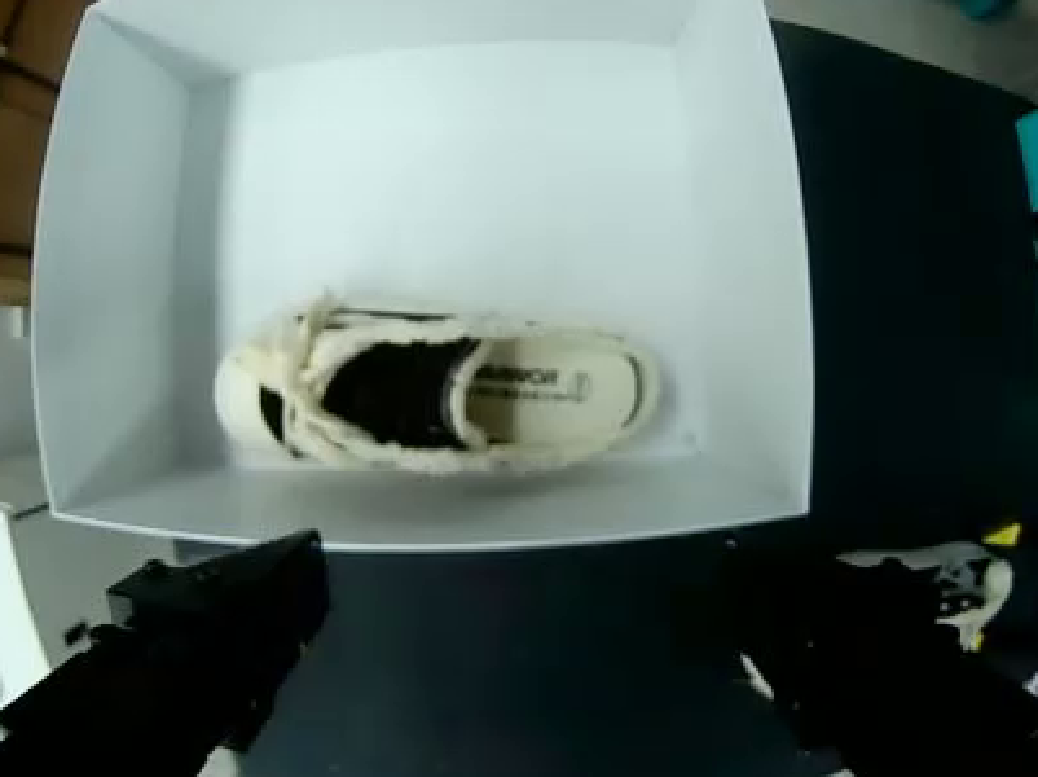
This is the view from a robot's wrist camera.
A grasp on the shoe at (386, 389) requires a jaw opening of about 0.071 metres.
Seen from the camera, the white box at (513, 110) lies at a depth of 0.339 metres.
